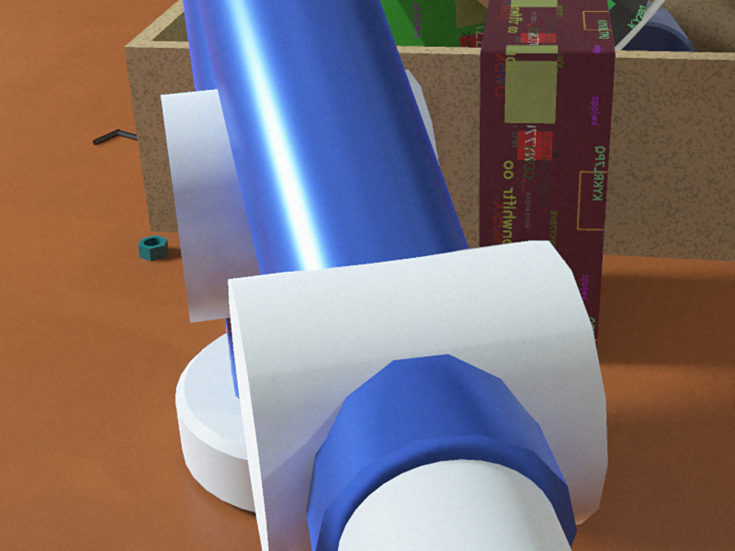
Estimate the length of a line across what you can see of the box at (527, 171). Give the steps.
Physical size ≈ 5.8 cm
Edge pixels: (479, 170), (607, 175)
Size in pixels = √((607 − 479)² + (175 − 170)²) = 128 px
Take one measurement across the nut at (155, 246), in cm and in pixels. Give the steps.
Physical size ≈ 1.8 cm
Edge pixels: (139, 251), (167, 244)
Size in pixels = √((167 − 139)² + (251 − 244)²) = 29 px
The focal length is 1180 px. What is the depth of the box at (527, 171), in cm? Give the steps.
Distance from the camera = focal length × physical size / size in pixels = 1180 × 5.8 / 128 = 53.5 cm
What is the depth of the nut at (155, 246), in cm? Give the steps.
Distance from the camera = focal length × physical size / size in pixels = 1180 × 1.8 / 29 = 73.2 cm
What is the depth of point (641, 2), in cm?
75.4
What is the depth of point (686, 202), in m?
0.669
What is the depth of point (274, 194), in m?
0.396
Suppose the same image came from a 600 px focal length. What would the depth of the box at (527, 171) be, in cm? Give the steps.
Distance from the camera = focal length × physical size / size in pixels = 600 × 5.8 / 128 = 27.2 cm
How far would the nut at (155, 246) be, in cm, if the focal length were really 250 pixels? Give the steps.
Distance from the camera = focal length × physical size / size in pixels = 250 × 1.8 / 29 = 15.5 cm
